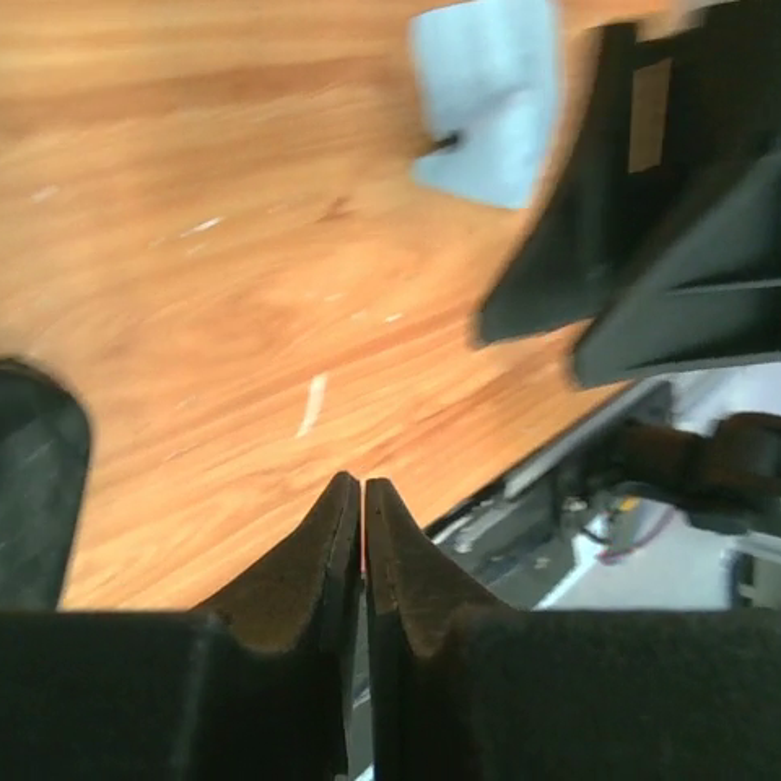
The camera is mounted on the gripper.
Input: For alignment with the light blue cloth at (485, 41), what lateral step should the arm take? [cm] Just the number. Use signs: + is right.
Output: +6.7
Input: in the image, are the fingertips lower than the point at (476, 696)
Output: no
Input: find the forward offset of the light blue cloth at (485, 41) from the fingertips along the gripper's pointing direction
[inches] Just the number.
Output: 13.6
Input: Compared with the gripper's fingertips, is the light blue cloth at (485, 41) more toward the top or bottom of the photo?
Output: top
